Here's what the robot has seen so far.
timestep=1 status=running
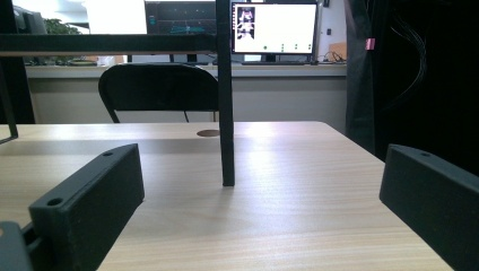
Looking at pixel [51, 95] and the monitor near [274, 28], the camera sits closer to pixel [51, 95].
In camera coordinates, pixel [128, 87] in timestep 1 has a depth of seventy-eight centimetres.
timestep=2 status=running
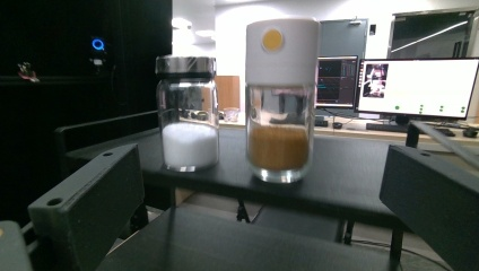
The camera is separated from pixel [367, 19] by two hundred ninety-two centimetres.
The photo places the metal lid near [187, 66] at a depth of thirty-seven centimetres.
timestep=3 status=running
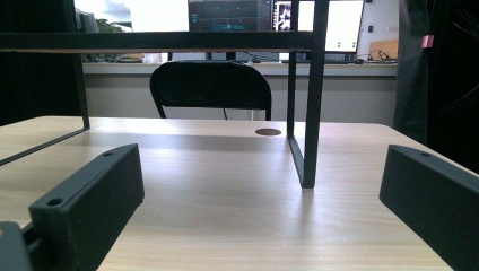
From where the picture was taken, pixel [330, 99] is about one hundred forty-five centimetres away.
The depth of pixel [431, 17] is one hundred nine centimetres.
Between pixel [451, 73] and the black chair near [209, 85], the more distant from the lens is pixel [451, 73].
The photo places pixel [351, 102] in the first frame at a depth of one hundred twenty-six centimetres.
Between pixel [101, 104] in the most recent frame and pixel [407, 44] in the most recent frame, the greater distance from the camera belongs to pixel [101, 104] in the most recent frame.
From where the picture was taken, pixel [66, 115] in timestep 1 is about one hundred fifty-one centimetres away.
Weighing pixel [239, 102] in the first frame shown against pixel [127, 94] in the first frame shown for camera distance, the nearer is pixel [127, 94] in the first frame shown.
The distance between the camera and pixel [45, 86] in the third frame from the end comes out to one hundred forty-four centimetres.
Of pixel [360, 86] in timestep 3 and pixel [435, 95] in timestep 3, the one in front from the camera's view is pixel [435, 95] in timestep 3.
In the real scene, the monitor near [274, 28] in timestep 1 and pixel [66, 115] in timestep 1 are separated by one hundred forty-seven centimetres, point to point.
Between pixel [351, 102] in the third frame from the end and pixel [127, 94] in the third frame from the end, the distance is one hundred five centimetres.
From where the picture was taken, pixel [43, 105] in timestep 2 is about one hundred seventeen centimetres away.
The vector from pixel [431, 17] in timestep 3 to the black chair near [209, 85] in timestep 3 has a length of one hundred six centimetres.
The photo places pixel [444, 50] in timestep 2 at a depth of two hundred seventy-seven centimetres.
